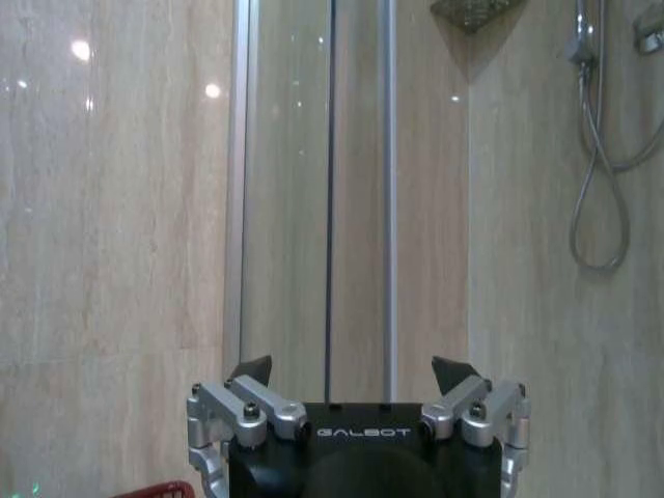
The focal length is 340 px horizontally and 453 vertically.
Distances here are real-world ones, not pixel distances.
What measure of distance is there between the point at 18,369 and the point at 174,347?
9.56 inches

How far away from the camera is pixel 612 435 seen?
84.7 cm

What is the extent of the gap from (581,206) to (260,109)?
0.876 metres

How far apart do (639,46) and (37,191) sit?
1.336 m

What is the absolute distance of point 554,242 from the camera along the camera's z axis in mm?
982

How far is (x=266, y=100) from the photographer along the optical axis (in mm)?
804

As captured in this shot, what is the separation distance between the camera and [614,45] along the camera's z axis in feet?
2.922

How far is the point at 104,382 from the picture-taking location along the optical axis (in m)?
0.640

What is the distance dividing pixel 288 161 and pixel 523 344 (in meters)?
0.815

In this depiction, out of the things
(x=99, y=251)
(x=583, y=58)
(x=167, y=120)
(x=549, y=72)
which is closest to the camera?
(x=99, y=251)

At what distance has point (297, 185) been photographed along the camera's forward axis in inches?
34.08

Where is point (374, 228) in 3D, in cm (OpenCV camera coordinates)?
(11.1, -5.3, 100.0)

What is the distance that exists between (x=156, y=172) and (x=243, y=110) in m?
0.213

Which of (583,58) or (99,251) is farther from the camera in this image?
(583,58)

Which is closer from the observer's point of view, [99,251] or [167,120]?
[99,251]

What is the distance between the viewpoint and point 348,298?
3.080 ft

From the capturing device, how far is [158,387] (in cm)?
68.7

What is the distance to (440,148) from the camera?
116.3cm

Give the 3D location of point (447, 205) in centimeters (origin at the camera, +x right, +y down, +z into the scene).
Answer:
(38.5, -12.1, 117.3)

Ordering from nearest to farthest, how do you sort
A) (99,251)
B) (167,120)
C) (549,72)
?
(99,251) → (167,120) → (549,72)

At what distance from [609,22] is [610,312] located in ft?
1.878

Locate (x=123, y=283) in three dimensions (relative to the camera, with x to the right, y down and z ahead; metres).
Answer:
(-0.416, 0.046, 0.662)

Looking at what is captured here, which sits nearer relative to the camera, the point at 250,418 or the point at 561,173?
the point at 250,418
